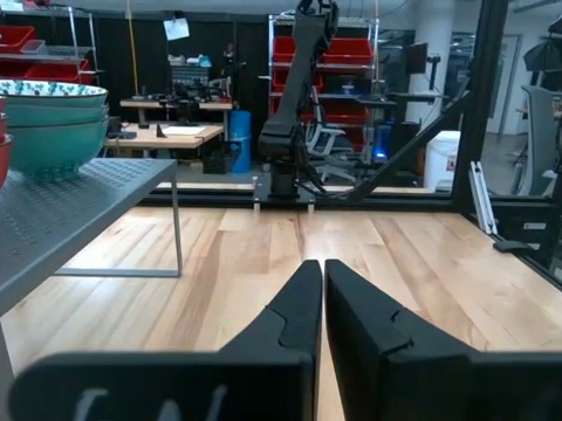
<question>What depth does the camera see the point at <344, 260> at? Round it. Write numbers in words.</question>
<answer>twenty-two inches</answer>
<question>which is deeper the point at <205, 219> or the point at <396, 74></question>
<answer>the point at <396, 74></answer>
<question>Which is more close to camera, the point at <38, 70> or the point at <86, 101>?</question>
<answer>the point at <86, 101></answer>
<question>6.2 inches: is the point at <182, 338> farther than that from the camera? Answer yes or no.</question>
<answer>yes</answer>
<question>How far off is the point at <513, 233> from whoever took this picture? Round it. Write numbers in words.</question>
<answer>thirty inches</answer>
<question>How far off is the point at <205, 219> from the point at <182, 338>? Round it. Write numbers in words.</question>
<answer>fourteen inches</answer>
